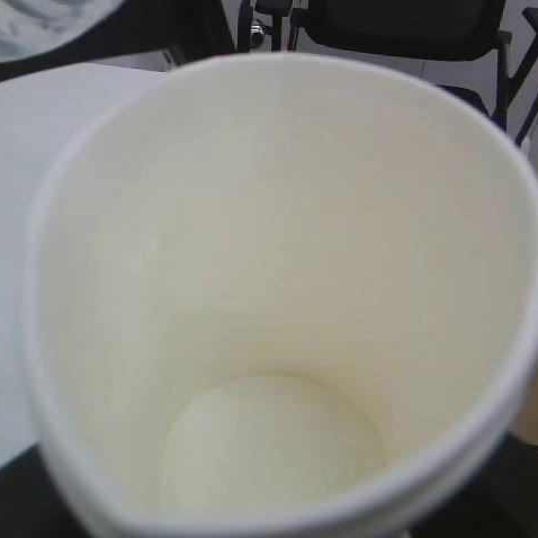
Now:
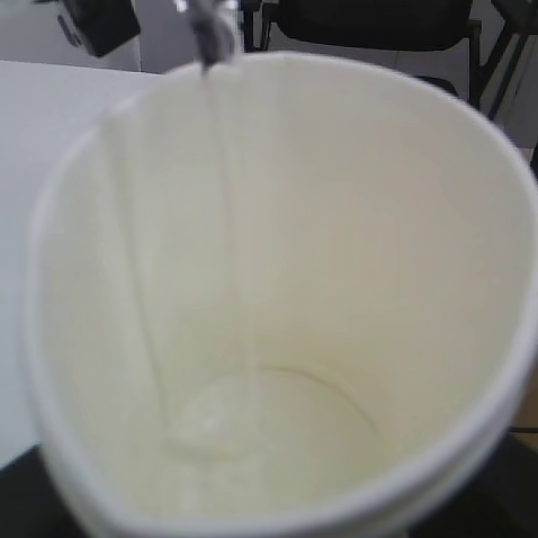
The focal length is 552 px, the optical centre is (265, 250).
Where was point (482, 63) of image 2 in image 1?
[510, 75]
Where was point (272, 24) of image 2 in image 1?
[300, 29]
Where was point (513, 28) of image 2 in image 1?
out of view
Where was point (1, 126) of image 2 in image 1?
[33, 122]
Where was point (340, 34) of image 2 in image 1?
[368, 41]
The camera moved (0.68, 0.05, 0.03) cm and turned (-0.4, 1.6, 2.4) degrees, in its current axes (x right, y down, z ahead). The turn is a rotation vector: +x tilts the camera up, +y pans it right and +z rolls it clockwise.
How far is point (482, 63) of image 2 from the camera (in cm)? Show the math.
In image 1: (510, 75)
Lens distortion: small
With the camera's turn undone = (510, 75) rotated by (0.4, -1.6, -2.4) degrees = (485, 63)
Disparity in x = 485 - 482 = 3 px, too small to triangulate
Estimated depth ~ 159.0 cm
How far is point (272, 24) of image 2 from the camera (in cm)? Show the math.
In image 1: (300, 29)
Lens distortion: small
With the camera's turn undone = (300, 29) rotated by (0.4, -1.6, -2.4) degrees = (275, 24)
Disparity in x = 275 - 272 = 3 px, too small to triangulate
Estimated depth ~ 145.5 cm
